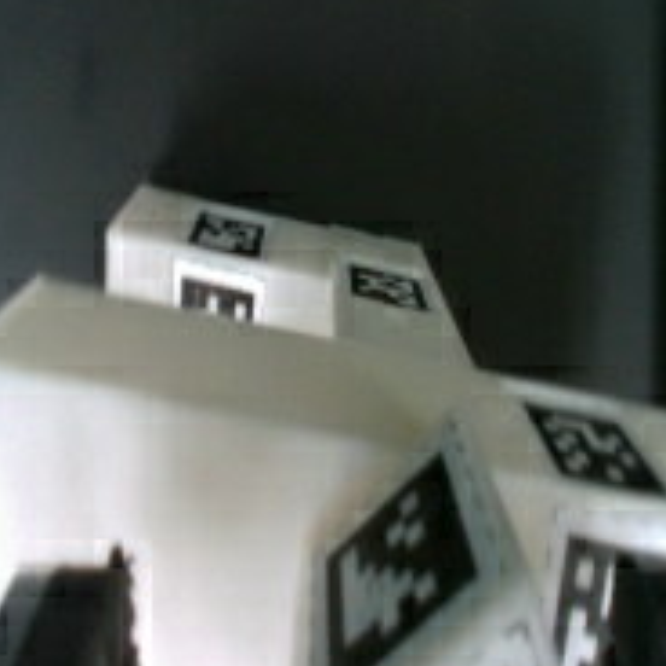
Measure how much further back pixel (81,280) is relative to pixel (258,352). 0.078 m
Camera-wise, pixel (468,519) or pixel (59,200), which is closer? Pixel (468,519)
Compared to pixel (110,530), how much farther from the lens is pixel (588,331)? 0.096 m
